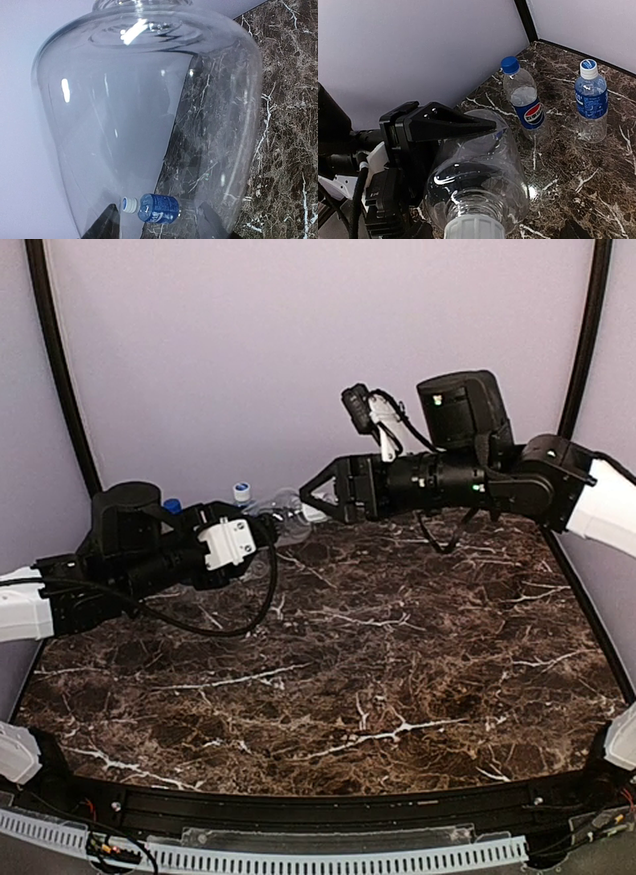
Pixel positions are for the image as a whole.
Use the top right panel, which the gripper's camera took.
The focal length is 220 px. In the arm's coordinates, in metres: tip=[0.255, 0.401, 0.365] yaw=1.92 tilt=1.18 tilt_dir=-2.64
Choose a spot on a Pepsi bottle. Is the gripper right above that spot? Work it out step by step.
Pepsi bottle: at (526, 101)
Where the gripper would land: (496, 232)
Error right in the picture ≈ -0.015 m, ignoring height (the point only appears right of the landing spot because of the viewpoint)
Error up in the picture ≈ 0.284 m
Picture right, in the arm's axes = (cos(yaw), sin(yaw)) = (cos(1.92), sin(1.92)) = (-0.342, 0.940)
Picture up, in the arm's axes = (-sin(yaw), cos(yaw)) = (-0.940, -0.342)
Move = error right × picture right + error up × picture up = -0.015 × (-0.342, 0.940) + 0.284 × (-0.940, -0.342) = (-0.262, -0.111) m
Goal = tip + move = (0.255, 0.401) + (-0.262, -0.111) = (-0.007, 0.290) m
Distance to move = √((-0.262)² + (-0.111)²) = 0.285 m
Lined up (within 0.02 m)? 0.285 ≥ 0.02, so no
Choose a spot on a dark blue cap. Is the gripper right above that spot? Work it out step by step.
Dark blue cap: at (509, 64)
Where the gripper would land: (496, 232)
Error right in the picture ≈ -0.019 m, ignoring height (the point only appears right of the landing spot because of the viewpoint)
Error up in the picture ≈ 0.295 m
Picture right, in the arm's axes = (cos(yaw), sin(yaw)) = (cos(1.92), sin(1.92)) = (-0.342, 0.940)
Picture up, in the arm's axes = (-sin(yaw), cos(yaw)) = (-0.940, -0.342)
Move = error right × picture right + error up × picture up = -0.019 × (-0.342, 0.940) + 0.295 × (-0.940, -0.342) = (-0.271, -0.119) m
Goal = tip + move = (0.255, 0.401) + (-0.271, -0.119) = (-0.016, 0.282) m
Distance to move = √((-0.271)² + (-0.119)²) = 0.296 m
Lined up (within 0.02 m)? 0.296 ≥ 0.02, so no
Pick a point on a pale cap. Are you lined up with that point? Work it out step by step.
Pale cap: at (589, 65)
Where the gripper would land: (496, 232)
Error right in the picture ≈ 0.112 m
Error up in the picture ≈ 0.270 m
Picture right, in the arm's axes = (cos(yaw), sin(yaw)) = (cos(1.92), sin(1.92)) = (-0.342, 0.940)
Picture up, in the arm's axes = (-sin(yaw), cos(yaw)) = (-0.940, -0.342)
Move = error right × picture right + error up × picture up = 0.112 × (-0.342, 0.940) + 0.270 × (-0.940, -0.342) = (-0.292, 0.013) m
Goal = tip + move = (0.255, 0.401) + (-0.292, 0.013) = (-0.037, 0.414) m
Distance to move = √((-0.292)² + 0.013²) = 0.292 m
Lined up (within 0.02 m)? 0.292 ≥ 0.02, so no
